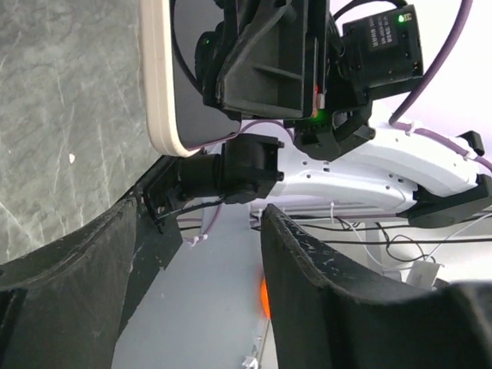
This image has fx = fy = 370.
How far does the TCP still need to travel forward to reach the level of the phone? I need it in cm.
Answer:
Still 2.7 cm.
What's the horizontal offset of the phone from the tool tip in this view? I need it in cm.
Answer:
Estimate: 0.4 cm left.
